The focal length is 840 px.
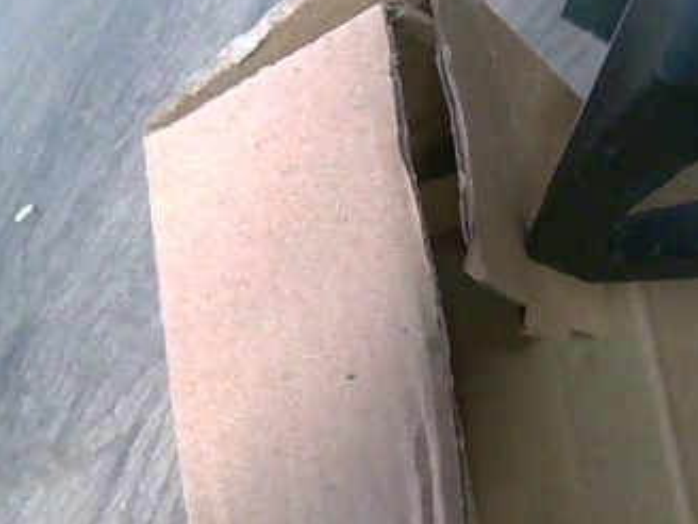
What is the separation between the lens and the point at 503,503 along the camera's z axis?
0.662 ft

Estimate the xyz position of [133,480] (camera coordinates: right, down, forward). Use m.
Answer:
(-0.077, 0.078, 0.302)

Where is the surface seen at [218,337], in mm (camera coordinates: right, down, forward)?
(-19, 11, 122)

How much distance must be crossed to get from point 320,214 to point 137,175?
0.229 meters

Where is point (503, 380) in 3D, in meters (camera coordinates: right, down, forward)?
(0.039, 0.030, 0.207)

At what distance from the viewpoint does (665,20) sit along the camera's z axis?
0.240 ft

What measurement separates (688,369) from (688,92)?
0.121m

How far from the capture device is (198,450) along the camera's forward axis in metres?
0.122

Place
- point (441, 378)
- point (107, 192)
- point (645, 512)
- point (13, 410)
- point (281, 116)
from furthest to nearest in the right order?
point (13, 410) → point (107, 192) → point (645, 512) → point (281, 116) → point (441, 378)

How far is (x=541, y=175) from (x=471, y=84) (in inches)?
1.16

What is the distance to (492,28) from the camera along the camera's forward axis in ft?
0.446

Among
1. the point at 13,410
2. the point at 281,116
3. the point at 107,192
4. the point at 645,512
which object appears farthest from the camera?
the point at 13,410

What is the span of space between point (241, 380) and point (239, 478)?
0.014 meters

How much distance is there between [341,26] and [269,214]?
0.089 ft

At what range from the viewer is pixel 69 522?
325 millimetres

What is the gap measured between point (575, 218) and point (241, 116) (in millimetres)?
50

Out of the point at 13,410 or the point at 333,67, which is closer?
the point at 333,67

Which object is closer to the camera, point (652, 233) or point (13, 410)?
point (652, 233)

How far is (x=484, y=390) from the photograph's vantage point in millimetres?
210

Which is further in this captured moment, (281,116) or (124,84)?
(124,84)

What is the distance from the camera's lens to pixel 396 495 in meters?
0.100

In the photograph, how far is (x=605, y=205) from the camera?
110 millimetres

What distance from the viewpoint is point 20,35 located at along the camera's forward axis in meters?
0.405
